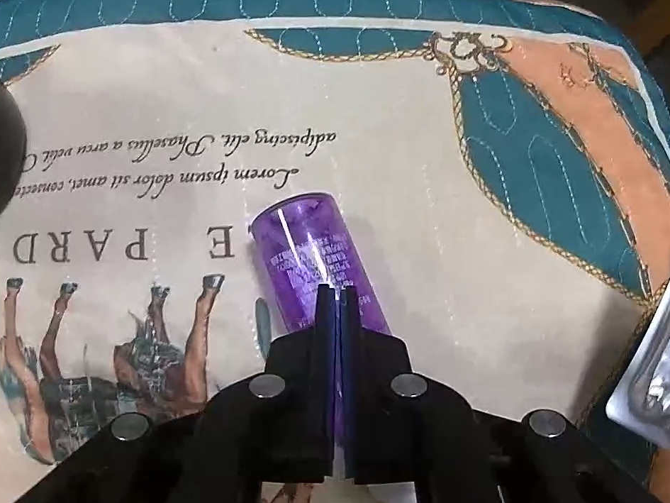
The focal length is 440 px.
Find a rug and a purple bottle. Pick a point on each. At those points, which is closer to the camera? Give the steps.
Rug: at (497, 150), depth ≈ 19.6 cm
Purple bottle: at (304, 240), depth ≈ 14.0 cm
Compare the depths: 14.0 < 19.6
Answer: purple bottle
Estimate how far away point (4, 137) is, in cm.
14.1
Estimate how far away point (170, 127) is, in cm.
17.5
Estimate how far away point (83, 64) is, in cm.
17.7
